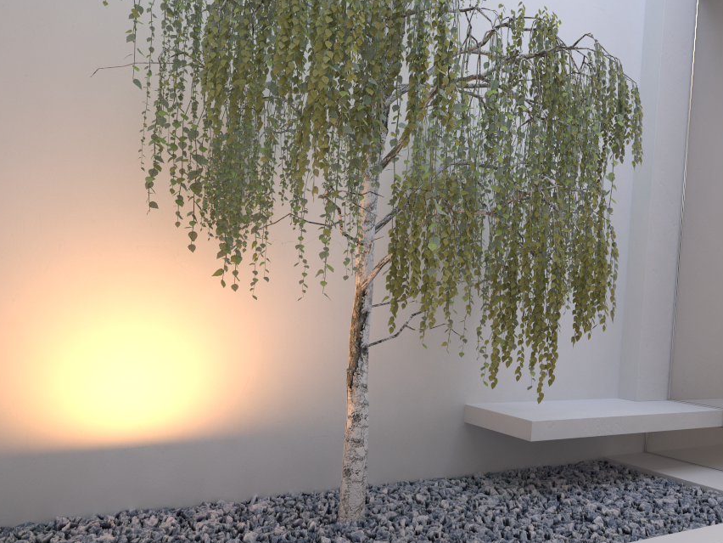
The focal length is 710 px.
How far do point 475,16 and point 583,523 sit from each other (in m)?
2.82

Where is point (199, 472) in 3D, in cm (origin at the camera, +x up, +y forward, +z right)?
(-93, 357, -70)

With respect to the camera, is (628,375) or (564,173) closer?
(564,173)

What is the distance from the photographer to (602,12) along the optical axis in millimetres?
4476

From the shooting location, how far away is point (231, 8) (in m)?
2.56

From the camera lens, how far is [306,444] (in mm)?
3743

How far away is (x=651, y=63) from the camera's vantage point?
14.8 feet

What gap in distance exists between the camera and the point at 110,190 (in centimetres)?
349

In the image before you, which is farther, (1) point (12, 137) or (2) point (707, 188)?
(2) point (707, 188)

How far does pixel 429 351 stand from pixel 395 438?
1.63ft

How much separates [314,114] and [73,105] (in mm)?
1552

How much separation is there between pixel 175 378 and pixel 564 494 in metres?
1.95

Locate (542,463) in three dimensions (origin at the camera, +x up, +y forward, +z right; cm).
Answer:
(-118, 425, 109)

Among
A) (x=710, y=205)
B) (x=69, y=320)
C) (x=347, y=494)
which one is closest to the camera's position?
(x=347, y=494)

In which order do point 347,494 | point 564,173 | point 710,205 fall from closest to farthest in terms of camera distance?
point 564,173, point 347,494, point 710,205

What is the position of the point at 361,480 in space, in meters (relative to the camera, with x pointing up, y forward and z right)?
(-0.91, 3.21, 0.01)

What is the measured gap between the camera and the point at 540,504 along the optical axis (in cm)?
338

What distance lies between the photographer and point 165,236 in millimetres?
3552

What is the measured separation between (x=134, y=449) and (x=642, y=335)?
2853 millimetres

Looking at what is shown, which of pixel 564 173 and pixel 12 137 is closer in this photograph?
pixel 564 173

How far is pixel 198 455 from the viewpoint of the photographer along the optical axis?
357 cm

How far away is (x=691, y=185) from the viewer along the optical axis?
14.5 ft

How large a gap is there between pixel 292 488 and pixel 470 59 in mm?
2465
